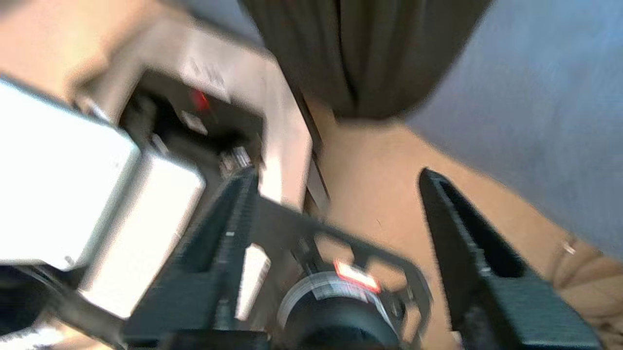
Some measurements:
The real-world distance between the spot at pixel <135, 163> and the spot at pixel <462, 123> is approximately 264 millimetres.
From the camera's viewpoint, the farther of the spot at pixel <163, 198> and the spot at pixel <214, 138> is the spot at pixel <214, 138>.
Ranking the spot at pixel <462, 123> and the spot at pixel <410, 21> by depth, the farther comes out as the spot at pixel <462, 123>.
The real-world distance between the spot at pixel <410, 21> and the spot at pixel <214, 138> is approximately 488 millimetres.
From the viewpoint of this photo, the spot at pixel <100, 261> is 265 millimetres away.
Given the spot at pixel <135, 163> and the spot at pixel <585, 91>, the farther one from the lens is the spot at pixel <135, 163>.
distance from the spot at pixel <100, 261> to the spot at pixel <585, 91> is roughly 369 millimetres
